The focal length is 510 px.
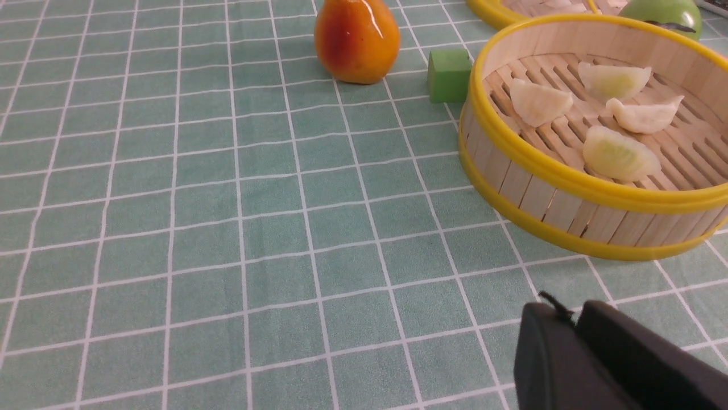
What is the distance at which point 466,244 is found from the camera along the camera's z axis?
1.226 ft

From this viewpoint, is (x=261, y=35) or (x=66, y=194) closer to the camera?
(x=66, y=194)

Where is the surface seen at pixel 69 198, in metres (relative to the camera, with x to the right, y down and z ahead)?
(-0.229, -0.010, 0.396)

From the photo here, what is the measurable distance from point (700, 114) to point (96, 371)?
493 mm

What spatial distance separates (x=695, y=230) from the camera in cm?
35.1

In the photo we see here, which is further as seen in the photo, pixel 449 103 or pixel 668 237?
pixel 449 103

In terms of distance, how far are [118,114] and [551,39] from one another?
0.40 m

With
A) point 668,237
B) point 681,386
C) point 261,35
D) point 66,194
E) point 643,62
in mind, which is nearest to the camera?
point 681,386

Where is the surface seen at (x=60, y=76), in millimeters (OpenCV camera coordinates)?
(-296, -130, 498)

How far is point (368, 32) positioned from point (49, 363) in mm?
345

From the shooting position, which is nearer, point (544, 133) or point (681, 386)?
point (681, 386)

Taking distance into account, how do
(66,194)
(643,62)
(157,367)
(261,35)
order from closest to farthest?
(157,367), (66,194), (643,62), (261,35)

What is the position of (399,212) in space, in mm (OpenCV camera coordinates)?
(25, 0, 392)

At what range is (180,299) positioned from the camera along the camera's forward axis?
0.34 meters

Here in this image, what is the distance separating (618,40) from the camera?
1.540 feet

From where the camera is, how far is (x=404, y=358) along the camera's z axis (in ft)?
1.04

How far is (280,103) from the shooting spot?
47.4 cm

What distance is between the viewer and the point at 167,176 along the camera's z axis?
16.22 inches

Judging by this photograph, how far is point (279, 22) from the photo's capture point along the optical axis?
0.57 m

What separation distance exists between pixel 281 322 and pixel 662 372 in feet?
0.88

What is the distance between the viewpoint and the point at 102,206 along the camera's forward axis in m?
0.39

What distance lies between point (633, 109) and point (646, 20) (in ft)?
0.43

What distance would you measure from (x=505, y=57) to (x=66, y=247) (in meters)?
0.39
